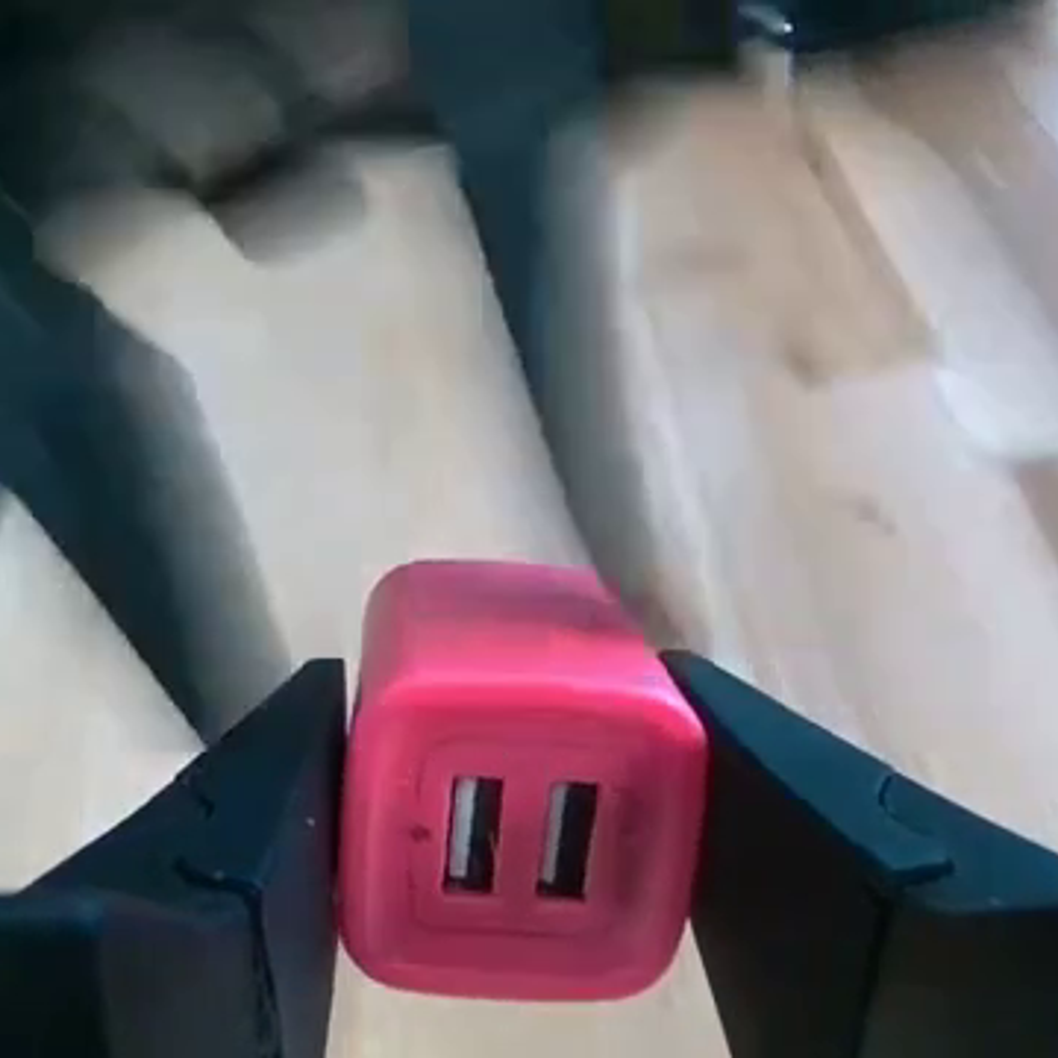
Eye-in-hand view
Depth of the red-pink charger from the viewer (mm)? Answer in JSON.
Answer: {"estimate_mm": 85}
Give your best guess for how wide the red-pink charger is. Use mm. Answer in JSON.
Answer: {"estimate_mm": 32}
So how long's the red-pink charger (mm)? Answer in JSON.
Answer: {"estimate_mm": 48}
